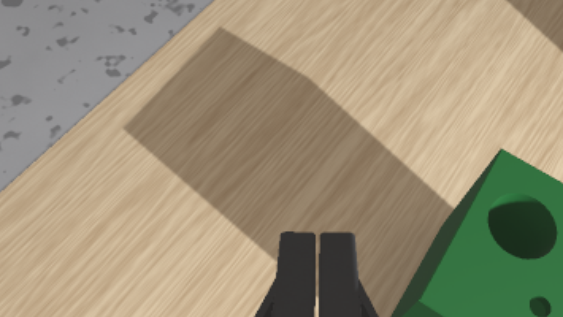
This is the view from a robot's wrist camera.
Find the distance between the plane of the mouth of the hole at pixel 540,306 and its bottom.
4 mm.
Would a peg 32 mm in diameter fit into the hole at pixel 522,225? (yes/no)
No.
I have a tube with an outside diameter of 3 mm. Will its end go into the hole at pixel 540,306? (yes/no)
Yes.
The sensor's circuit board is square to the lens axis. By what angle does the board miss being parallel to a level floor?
28°.
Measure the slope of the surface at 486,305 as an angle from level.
0°.
